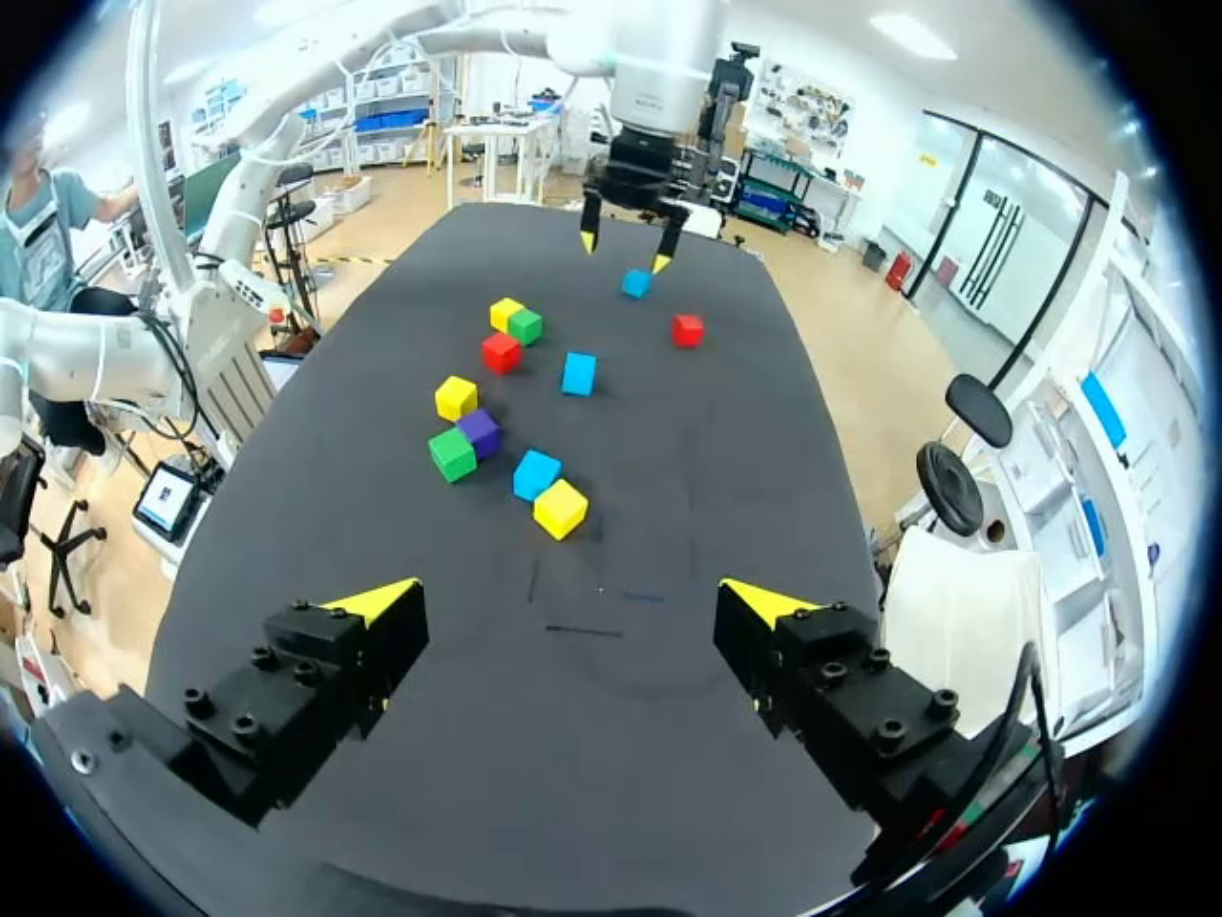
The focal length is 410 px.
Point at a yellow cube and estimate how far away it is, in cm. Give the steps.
Pixel: (562, 507)
Edges: (543, 526), (578, 491)
Size in pixels = √((578 − 543)² + (526 − 491)²) = 49 px
Real size ≈ 3.9 cm
Distance from the camera = focal length × real size / size in pixels = 410 × 3.9 / 49 = 32.6 cm
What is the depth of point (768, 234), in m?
3.14
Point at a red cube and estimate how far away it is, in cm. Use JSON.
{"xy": [503, 352], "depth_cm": 41.0}
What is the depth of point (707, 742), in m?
0.23
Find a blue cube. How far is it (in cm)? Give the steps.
Pixel: (537, 472)
Edges: (523, 497), (547, 456)
Size in pixels = √((547 − 523)² + (497 − 456)²) = 48 px
Real size ≈ 4.0 cm
Distance from the camera = focal length × real size / size in pixels = 410 × 4.0 / 48 = 34.2 cm
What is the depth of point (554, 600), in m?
0.29
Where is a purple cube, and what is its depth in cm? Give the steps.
Pixel: (482, 430)
Edges: (469, 413), (494, 451)
Size in pixels = √((494 − 469)² + (451 − 413)²) = 45 px
Real size ≈ 4.1 cm
Distance from the camera = focal length × real size / size in pixels = 410 × 4.1 / 45 = 37.4 cm
